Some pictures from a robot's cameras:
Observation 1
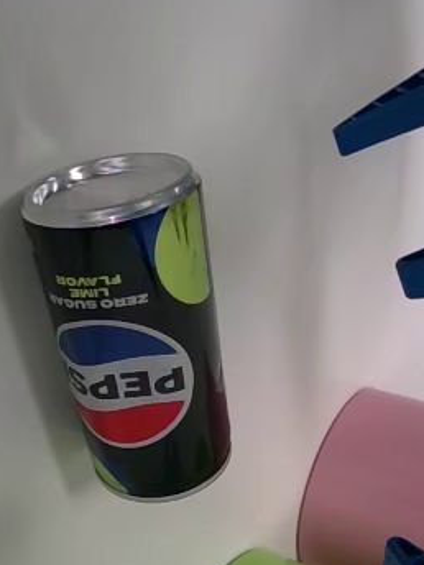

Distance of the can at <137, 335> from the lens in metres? 0.182 meters
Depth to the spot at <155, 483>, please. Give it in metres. 0.209 meters
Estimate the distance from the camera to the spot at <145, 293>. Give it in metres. 0.177 meters
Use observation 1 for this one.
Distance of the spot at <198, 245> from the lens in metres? 0.186 meters
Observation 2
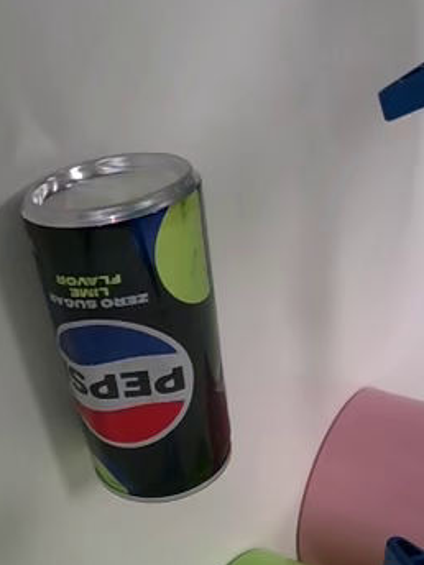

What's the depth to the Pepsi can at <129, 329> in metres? 0.181 meters
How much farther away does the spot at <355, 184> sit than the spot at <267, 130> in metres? 0.096 meters
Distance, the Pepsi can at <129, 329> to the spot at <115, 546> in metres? 0.132 meters
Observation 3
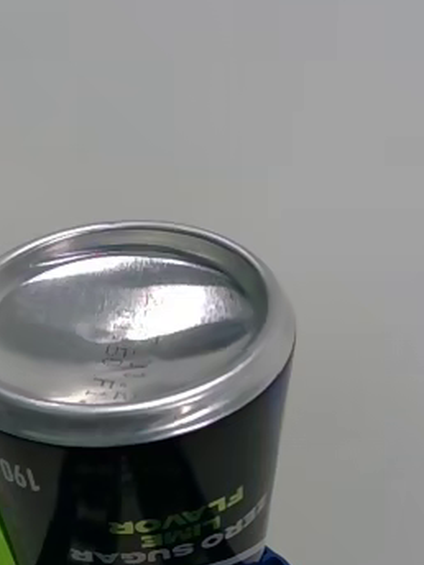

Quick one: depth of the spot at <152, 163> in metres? 0.480 meters
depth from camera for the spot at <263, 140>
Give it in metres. 0.446 meters
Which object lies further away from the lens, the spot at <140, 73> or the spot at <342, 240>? the spot at <140, 73>
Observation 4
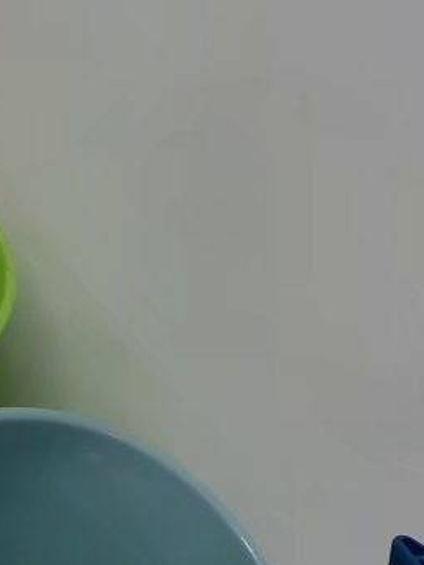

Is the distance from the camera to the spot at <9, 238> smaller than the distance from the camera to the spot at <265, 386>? no
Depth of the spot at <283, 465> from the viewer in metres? 0.314 meters
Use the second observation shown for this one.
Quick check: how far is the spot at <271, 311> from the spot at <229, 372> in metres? 0.045 meters
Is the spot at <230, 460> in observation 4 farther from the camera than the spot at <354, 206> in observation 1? no
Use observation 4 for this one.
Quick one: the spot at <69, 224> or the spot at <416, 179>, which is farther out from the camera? the spot at <69, 224>
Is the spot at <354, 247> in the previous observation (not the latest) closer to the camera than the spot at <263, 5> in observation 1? no
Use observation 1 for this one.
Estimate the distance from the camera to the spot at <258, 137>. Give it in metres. 0.304 meters
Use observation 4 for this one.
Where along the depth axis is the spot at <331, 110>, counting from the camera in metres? 0.286 meters
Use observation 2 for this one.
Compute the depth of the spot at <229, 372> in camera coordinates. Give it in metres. 0.320 meters
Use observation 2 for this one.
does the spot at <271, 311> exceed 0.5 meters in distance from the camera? no
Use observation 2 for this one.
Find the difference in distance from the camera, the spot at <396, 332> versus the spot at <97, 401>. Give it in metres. 0.334 meters
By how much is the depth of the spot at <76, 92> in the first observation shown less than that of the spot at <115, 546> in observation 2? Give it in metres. 0.056 meters
